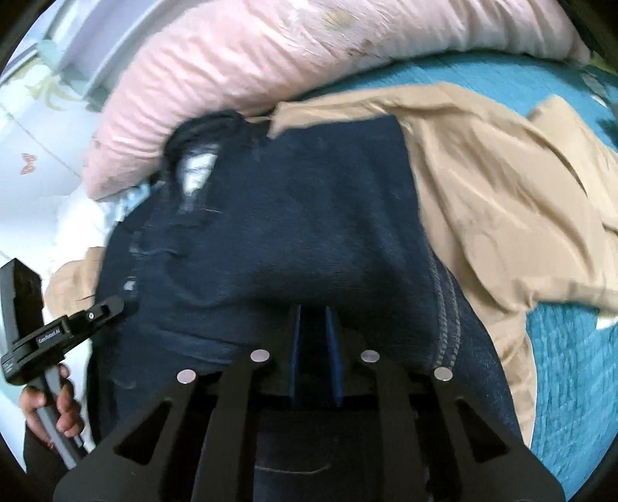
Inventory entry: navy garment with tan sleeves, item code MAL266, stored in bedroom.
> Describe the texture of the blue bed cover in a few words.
quilted with stitched lines
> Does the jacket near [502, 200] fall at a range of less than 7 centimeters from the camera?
nope
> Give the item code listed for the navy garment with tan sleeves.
MAL266
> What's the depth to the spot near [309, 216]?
That's 17.6 centimeters.
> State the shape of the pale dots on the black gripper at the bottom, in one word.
round
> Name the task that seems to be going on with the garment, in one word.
folding
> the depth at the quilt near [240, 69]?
That's 22.2 centimeters.
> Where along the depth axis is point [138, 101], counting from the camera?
The depth is 24.8 centimeters.
